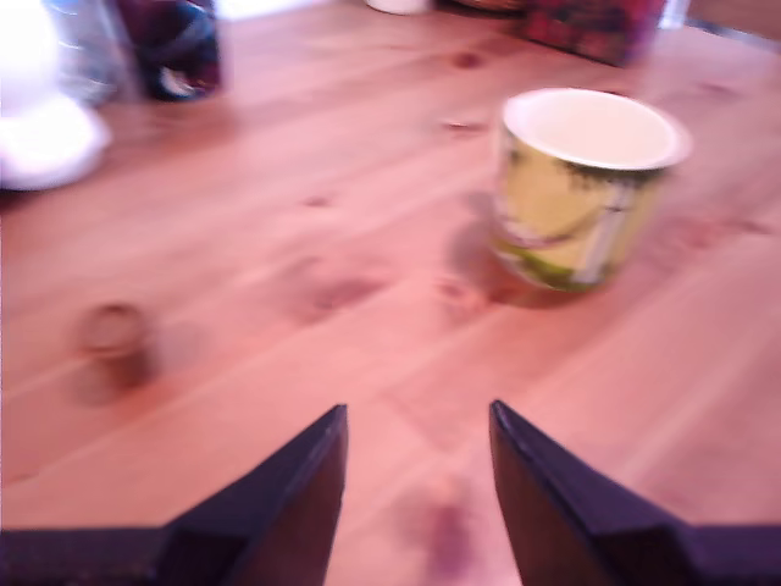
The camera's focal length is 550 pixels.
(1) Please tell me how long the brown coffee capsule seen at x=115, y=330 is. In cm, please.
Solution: 3.6 cm.
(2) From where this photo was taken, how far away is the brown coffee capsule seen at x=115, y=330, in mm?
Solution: 225 mm.
